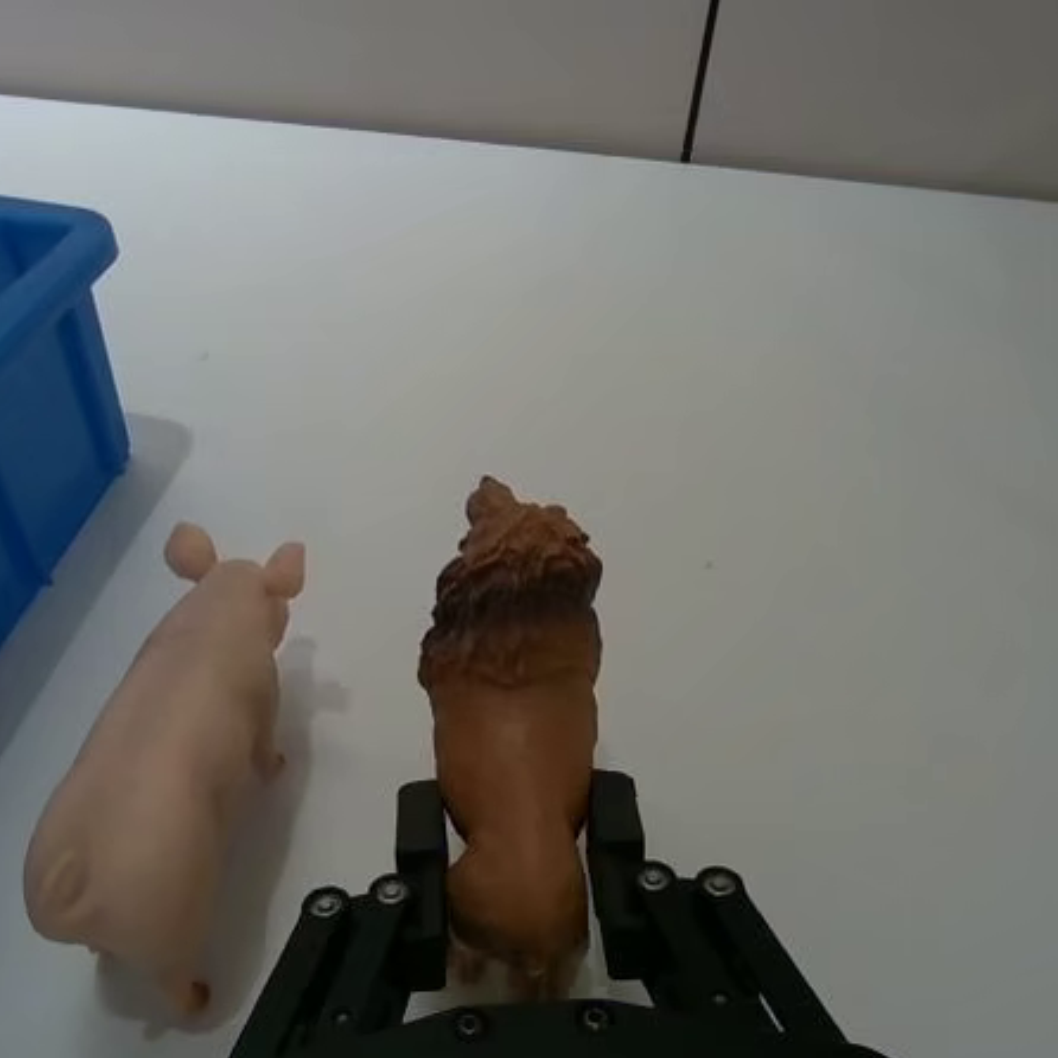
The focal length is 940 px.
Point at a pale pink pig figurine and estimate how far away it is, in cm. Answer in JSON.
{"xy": [131, 836], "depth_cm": 14.7}
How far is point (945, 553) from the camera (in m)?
0.278
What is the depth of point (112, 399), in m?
0.269
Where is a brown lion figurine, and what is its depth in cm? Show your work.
Location: (511, 641)
Edges: (435, 735), (594, 740)
Apparent size = √((594 - 435)² + (740 - 735)²) = 159 px
True size ≈ 2.8 cm
Distance from the camera = focal length · true size / apparent size = 940 · 2.8 / 159 = 16.6 cm
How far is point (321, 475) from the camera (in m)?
0.289
